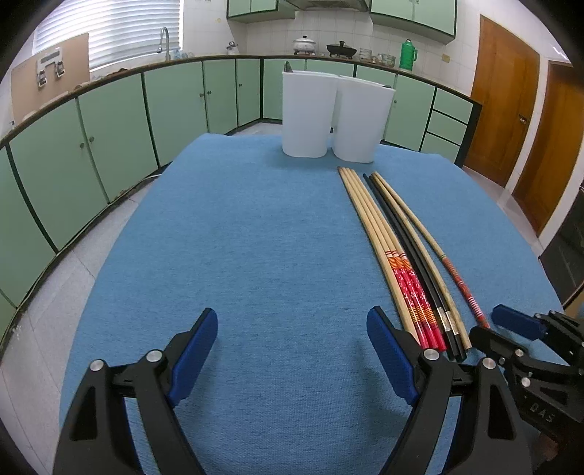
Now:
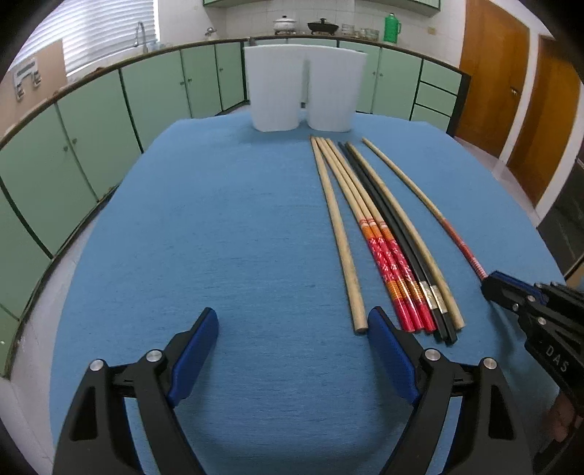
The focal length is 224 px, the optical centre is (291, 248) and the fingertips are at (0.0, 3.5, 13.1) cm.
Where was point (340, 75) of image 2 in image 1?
[369, 110]
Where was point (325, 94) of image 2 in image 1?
[353, 125]
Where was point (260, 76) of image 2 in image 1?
[294, 104]
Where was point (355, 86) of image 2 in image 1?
[382, 120]
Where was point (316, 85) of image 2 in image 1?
[345, 116]
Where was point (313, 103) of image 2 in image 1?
[341, 133]
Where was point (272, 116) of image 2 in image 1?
[302, 143]
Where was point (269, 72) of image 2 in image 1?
[303, 100]
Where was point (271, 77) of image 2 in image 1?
[306, 105]
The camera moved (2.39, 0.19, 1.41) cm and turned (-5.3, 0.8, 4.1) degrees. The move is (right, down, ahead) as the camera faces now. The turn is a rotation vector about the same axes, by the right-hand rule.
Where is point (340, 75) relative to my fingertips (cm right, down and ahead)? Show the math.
Same point in image 1: (369, 110)
Lens distortion: too large to triangulate
Depth ≈ 20.4 cm
Right of the camera ≈ 5.8 cm
Down from the camera ≈ -20.6 cm
From the fingertips = (right, down, depth) - fingertips = (5.8, -20.6, 20.4) - (0.0, 3.5, 13.1) = (5.8, -24.1, 7.3) cm
Between the fingers? no
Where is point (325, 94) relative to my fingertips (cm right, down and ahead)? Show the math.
Same point in image 1: (353, 125)
Lens distortion: too large to triangulate
Depth ≈ 22.9 cm
Right of the camera ≈ 4.2 cm
Down from the camera ≈ -19.2 cm
From the fingertips = (right, down, depth) - fingertips = (4.2, -19.2, 22.9) - (0.0, 3.5, 13.1) = (4.2, -22.7, 9.8) cm
Between the fingers? no
